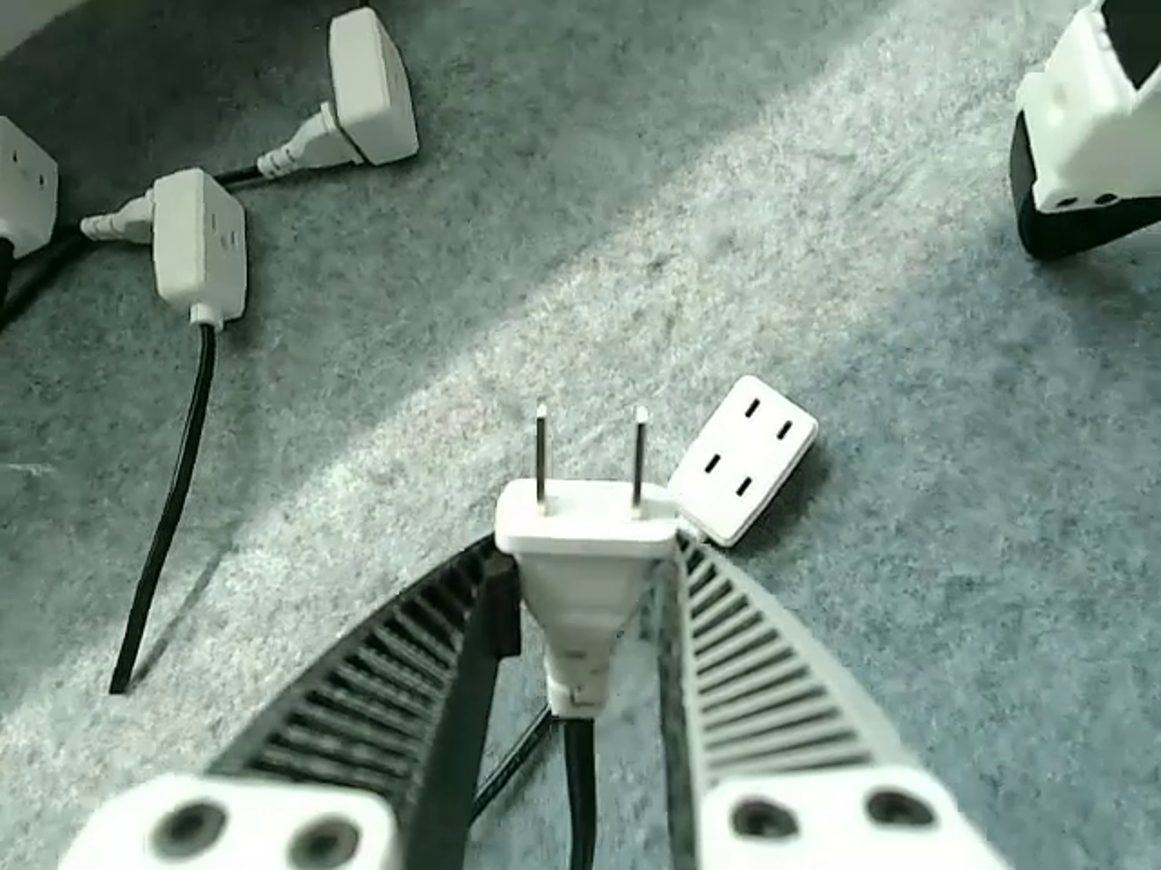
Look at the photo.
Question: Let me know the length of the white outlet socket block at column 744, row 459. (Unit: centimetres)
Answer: Approximately 4.9 centimetres

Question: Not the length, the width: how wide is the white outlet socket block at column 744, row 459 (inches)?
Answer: Approximately 1.2 inches

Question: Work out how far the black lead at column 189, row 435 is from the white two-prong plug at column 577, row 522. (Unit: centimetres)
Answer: Approximately 21.4 centimetres

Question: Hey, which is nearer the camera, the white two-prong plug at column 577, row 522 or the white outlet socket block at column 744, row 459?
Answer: The white two-prong plug

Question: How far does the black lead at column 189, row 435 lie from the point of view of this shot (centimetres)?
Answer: Approximately 28.1 centimetres

